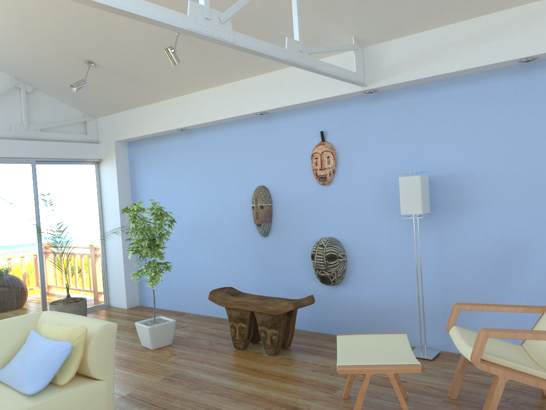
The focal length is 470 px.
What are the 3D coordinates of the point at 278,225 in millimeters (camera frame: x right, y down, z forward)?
(58, 211, 4858)

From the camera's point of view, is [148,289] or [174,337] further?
[148,289]

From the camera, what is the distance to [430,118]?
12.6 ft

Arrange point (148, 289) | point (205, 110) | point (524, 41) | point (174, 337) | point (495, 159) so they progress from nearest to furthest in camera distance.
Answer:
point (524, 41) → point (495, 159) → point (174, 337) → point (205, 110) → point (148, 289)

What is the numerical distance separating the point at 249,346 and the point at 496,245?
228cm

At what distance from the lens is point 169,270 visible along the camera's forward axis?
4.56m

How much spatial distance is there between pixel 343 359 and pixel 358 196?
1853 millimetres

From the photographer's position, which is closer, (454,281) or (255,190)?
(454,281)

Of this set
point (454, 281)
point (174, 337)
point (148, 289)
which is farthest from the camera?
point (148, 289)

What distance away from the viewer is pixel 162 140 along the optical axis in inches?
231

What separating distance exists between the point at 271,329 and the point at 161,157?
9.37 ft

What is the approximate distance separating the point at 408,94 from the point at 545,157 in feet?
3.78

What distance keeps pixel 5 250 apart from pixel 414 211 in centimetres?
453

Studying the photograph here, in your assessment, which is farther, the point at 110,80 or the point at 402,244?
the point at 110,80

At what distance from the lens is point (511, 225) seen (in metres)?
3.53

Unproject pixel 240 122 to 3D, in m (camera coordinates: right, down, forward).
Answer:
(-0.35, -0.89, 5.08)

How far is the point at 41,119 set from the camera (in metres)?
5.82

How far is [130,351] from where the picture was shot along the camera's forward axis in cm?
445

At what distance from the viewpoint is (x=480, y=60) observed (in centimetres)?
340

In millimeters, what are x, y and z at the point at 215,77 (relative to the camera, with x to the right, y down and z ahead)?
(-590, -1297, 4821)

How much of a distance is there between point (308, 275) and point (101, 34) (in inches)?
118

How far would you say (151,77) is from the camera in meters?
5.02

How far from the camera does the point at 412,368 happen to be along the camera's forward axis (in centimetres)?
250
